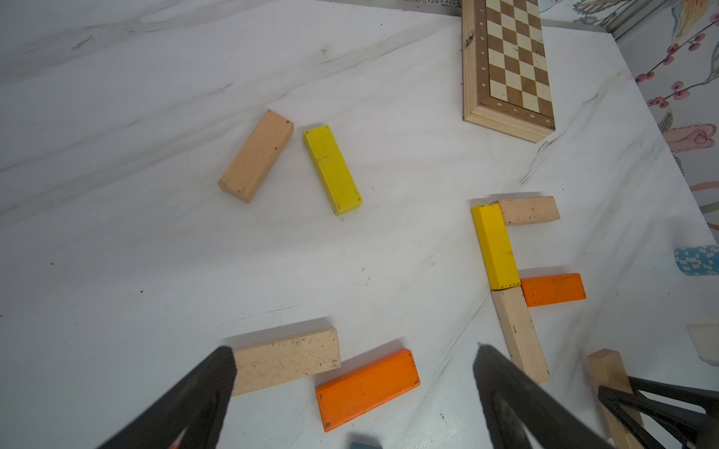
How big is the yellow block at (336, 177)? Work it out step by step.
True size ≈ 8.9 cm
Edge pixels: (315, 128), (350, 210)
Apparent size = sqrt((350 - 315)^2 + (210 - 128)^2) = 89 px
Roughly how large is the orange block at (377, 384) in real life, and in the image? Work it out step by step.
True size ≈ 8.7 cm
Edge pixels: (320, 410), (415, 367)
Apparent size = sqrt((415 - 320)^2 + (410 - 367)^2) = 104 px
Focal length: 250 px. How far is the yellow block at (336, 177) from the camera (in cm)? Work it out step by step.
Distance from the camera = focal length * true size / apparent size = 250 * 8.9 / 89 = 25.0 cm
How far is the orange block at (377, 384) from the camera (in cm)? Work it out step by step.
Distance from the camera = focal length * true size / apparent size = 250 * 8.7 / 104 = 20.9 cm
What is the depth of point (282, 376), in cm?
19.9
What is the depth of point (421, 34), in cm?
36.0
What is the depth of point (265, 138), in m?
0.246
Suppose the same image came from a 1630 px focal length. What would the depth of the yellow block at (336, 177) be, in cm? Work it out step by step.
Distance from the camera = focal length * true size / apparent size = 1630 * 8.9 / 89 = 163.0 cm
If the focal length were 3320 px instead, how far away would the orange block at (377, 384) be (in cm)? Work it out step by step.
Distance from the camera = focal length * true size / apparent size = 3320 * 8.7 / 104 = 277.7 cm
